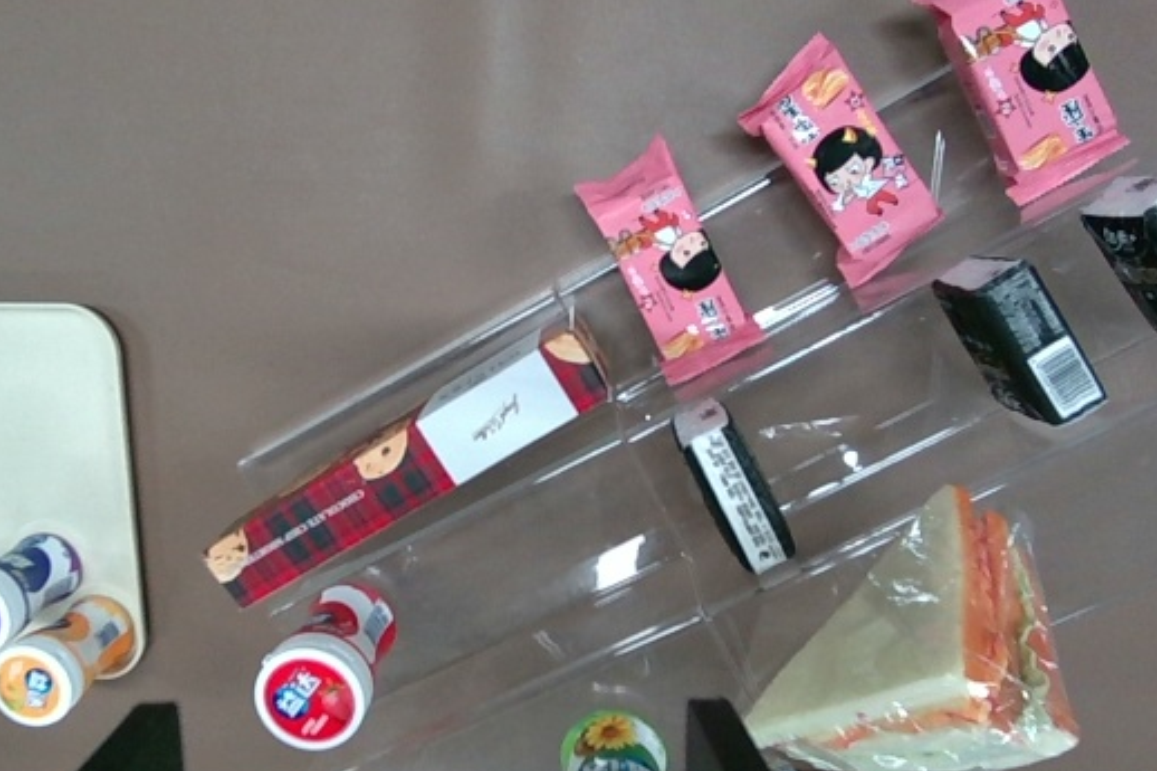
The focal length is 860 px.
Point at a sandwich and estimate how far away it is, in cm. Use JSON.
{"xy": [925, 684], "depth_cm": 30.5}
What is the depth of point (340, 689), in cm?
41.2
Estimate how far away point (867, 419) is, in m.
0.527
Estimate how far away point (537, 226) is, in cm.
52.6
